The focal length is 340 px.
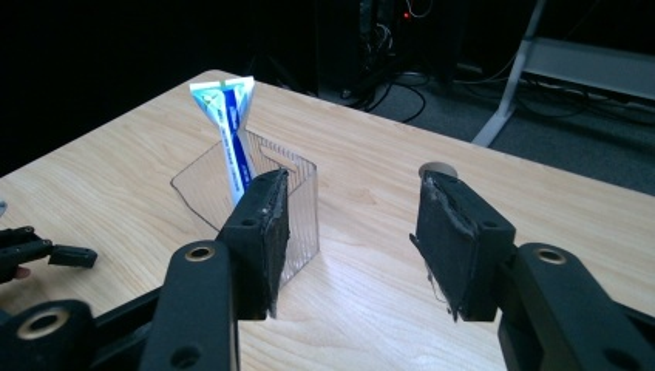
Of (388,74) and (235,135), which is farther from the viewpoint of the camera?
(388,74)

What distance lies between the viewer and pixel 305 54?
152.2 cm

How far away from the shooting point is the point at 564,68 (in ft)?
4.493

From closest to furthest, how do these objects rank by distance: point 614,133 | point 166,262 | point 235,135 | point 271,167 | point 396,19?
point 235,135, point 271,167, point 166,262, point 614,133, point 396,19

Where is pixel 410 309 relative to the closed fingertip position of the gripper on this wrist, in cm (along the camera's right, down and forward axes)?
(6.8, 10.8, 19.7)

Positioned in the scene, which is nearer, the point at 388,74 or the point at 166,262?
the point at 166,262

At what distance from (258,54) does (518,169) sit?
1.324m

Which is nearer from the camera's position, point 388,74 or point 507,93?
point 507,93

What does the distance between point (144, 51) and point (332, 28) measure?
2.732 ft

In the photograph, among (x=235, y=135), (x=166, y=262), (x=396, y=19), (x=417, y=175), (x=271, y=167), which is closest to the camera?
(x=235, y=135)

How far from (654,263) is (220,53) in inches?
55.75

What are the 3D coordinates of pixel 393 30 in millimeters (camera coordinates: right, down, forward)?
(363, -849, 1833)

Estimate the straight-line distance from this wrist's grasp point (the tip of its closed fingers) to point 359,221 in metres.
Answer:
0.281

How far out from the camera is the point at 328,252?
1.186 feet

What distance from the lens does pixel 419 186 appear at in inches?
16.79

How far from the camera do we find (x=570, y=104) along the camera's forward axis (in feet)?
5.471

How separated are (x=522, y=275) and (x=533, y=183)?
0.414 meters

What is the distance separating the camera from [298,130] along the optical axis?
0.535m

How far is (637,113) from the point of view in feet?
5.185

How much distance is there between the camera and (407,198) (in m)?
0.412

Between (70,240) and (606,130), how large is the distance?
6.357 ft

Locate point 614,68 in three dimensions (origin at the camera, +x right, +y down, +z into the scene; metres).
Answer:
(1.100, -0.446, 1.278)

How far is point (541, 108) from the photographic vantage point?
1654 mm

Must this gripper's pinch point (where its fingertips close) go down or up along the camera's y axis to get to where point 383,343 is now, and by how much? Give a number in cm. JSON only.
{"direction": "down", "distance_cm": 13.1}

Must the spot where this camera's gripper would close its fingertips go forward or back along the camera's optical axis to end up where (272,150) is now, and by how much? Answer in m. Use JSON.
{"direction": "forward", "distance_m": 0.212}

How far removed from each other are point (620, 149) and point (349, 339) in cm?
167.0

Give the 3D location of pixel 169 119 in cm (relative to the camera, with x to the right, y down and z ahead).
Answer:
(-27.5, -11.4, 58.4)
